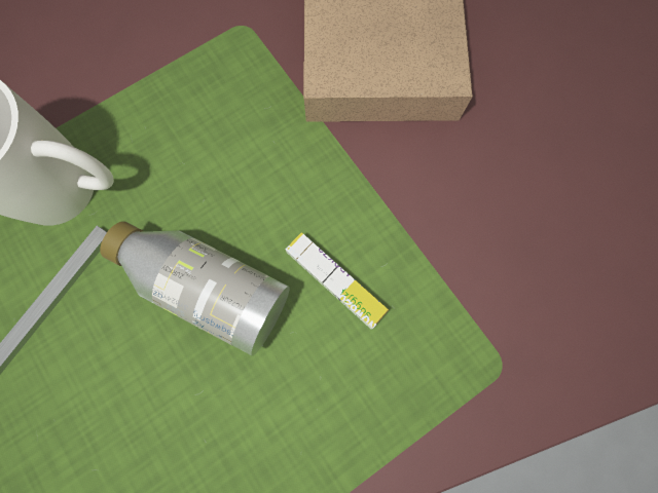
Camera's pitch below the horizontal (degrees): 77
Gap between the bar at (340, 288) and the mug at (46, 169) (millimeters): 134
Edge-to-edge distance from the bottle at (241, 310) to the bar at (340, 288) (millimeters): 21
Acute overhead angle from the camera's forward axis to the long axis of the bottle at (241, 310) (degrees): 63
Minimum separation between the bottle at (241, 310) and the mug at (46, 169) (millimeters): 29
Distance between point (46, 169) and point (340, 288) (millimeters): 215
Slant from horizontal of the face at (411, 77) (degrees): 0
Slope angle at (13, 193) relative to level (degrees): 88
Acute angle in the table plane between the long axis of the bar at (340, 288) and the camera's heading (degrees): 48
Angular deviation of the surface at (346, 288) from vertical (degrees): 90
